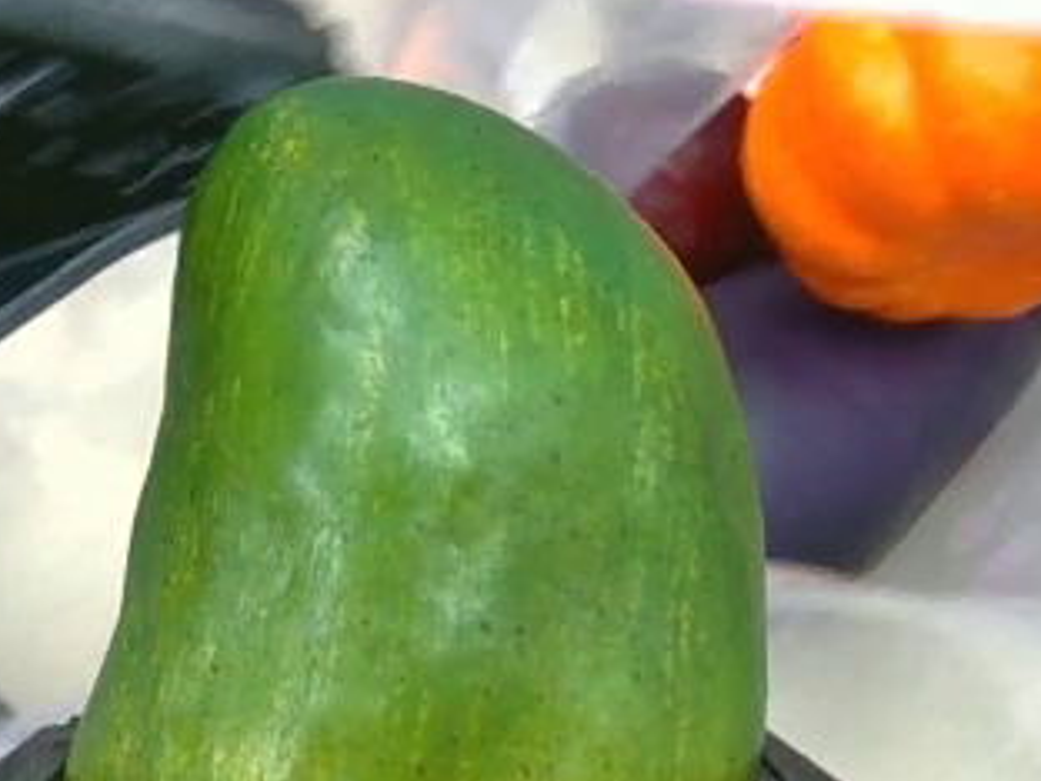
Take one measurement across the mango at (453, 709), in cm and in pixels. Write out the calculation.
Actual size ≈ 5.5 cm
Edges: (104, 662), (759, 751)
Size in the image = √((759 − 104)² + (751 − 662)²) = 661 px
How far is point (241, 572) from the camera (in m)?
0.11
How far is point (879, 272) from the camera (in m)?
0.28
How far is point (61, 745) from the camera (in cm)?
13.4
